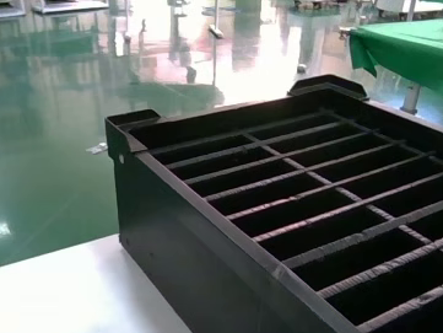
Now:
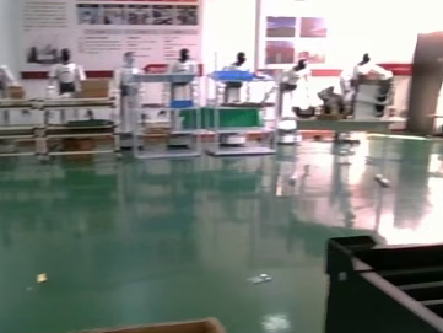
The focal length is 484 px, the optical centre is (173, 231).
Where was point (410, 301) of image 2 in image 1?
[177, 181]
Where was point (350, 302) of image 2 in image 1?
[131, 186]
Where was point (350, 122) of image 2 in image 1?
out of view
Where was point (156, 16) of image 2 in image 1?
out of view
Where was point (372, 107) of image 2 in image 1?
out of view
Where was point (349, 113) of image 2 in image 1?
out of view
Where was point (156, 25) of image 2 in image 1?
out of view
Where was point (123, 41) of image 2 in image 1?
out of view
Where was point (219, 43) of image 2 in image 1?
out of view
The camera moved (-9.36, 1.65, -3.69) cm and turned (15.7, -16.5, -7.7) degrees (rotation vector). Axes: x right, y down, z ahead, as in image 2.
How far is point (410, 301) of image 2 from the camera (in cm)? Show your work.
Match in image 1: (177, 181)
Lens distortion: small
Corrected for the turn = (177, 181) rotated by (-15.7, 16.5, 7.7) degrees = (320, 327)
Shift in x = 320 − 410 = -90 px
Pixels from centre = 320 − 173 = 147 px
Depth = (focal length × move right − pixels from centre × move ahead) / shift = (484 × (-9.36) − 147 × (-3.69)) / (-90) = (-4530.24 − (-542.43)) / (-90) = -3987.81 / (-90) = 44.3 cm
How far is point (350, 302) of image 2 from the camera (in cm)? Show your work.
Match in image 1: (131, 186)
Lens distortion: small
Corrected for the turn = (131, 186) rotated by (-15.7, 16.5, 7.7) degrees = (270, 325)
Shift in x = 270 − 350 = -80 px
Pixels from centre = 270 − 173 = 97 px
Depth = (focal length × move right − pixels from centre × move ahead) / shift = (484 × (-9.36) − 97 × (-3.69)) / (-80) = (-4530.24 − (-357.93)) / (-80) = -4172.31 / (-80) = 52.2 cm
